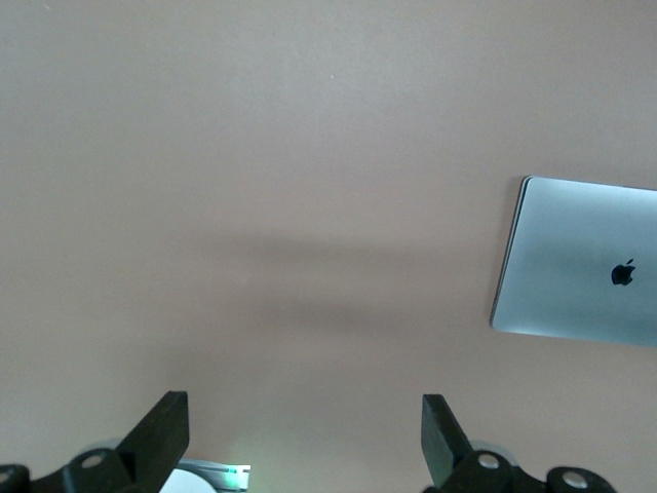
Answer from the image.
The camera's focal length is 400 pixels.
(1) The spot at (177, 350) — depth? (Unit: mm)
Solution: 552 mm
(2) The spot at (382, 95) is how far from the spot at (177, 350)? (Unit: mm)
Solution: 433 mm
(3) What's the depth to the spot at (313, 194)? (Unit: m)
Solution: 0.497 m
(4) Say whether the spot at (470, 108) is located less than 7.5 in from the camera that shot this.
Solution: no
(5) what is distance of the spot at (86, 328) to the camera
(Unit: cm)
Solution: 54.5 cm
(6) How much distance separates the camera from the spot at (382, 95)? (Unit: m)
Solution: 0.467 m
